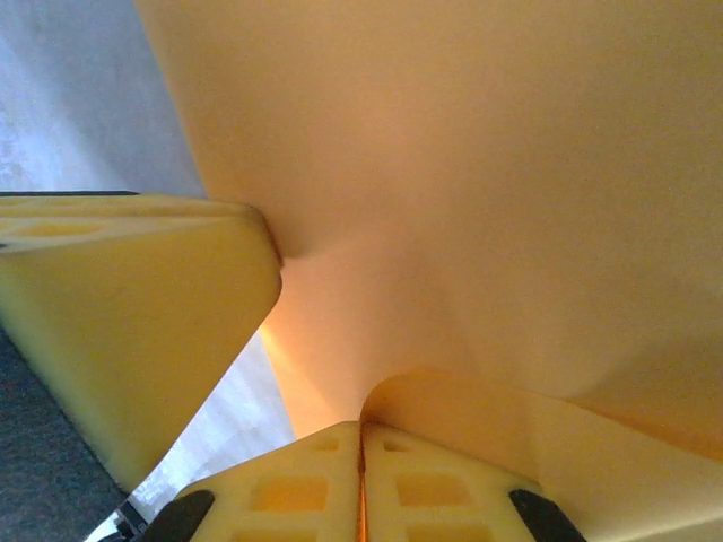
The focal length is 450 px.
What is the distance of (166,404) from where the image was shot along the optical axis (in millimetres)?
62

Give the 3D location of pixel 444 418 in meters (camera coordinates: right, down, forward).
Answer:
(0.014, 0.024, 0.073)

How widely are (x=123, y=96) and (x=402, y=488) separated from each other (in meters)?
0.106

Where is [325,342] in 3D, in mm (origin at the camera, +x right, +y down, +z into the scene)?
(-7, 13, 89)

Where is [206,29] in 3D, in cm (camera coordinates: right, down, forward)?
(-2.7, -4.2, 7.6)

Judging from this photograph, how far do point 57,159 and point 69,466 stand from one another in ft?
0.471

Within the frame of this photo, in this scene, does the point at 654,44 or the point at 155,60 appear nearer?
the point at 654,44

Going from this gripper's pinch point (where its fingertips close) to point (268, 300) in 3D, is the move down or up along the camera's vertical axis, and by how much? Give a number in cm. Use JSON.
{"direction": "up", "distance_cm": 3.1}

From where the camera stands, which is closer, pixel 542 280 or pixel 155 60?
pixel 542 280

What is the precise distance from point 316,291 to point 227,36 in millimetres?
46

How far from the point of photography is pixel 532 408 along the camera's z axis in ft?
0.200

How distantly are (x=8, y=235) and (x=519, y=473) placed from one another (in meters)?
0.082

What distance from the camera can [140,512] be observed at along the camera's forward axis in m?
0.415

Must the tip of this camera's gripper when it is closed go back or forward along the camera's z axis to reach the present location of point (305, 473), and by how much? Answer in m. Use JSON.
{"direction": "back", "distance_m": 0.024}

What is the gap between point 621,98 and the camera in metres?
0.041

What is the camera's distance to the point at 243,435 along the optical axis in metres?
0.144

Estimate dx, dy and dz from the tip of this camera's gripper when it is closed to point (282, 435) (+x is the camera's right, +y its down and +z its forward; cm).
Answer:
(-2.2, 0.9, 2.9)

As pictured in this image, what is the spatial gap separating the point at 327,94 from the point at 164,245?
32 millimetres

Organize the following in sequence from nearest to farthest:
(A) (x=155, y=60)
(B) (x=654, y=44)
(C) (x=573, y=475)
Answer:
(B) (x=654, y=44)
(C) (x=573, y=475)
(A) (x=155, y=60)

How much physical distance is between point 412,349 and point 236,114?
0.052 meters

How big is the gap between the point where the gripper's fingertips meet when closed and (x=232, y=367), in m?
0.052

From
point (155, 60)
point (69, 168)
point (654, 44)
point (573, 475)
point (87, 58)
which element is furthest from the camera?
point (69, 168)

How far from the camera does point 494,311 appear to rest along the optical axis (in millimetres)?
59

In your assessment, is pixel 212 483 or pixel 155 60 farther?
pixel 155 60

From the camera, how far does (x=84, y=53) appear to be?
110mm

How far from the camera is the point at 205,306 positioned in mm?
67

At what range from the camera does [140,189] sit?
0.120 metres
